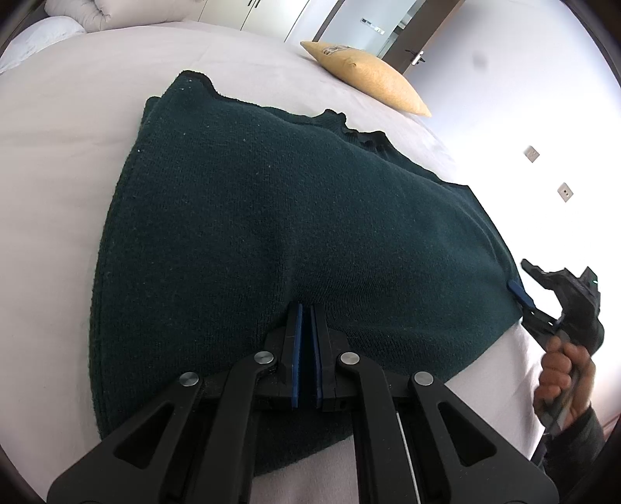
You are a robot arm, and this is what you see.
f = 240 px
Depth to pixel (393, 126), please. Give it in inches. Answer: 20.2 inches.
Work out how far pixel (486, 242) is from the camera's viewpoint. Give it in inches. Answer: 11.0 inches.
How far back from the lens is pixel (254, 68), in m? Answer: 0.372 meters.
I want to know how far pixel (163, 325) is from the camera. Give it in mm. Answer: 82 millimeters.
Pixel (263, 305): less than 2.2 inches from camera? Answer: No.
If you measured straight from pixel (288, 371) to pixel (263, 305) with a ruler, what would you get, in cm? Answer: 4.1 centimeters.
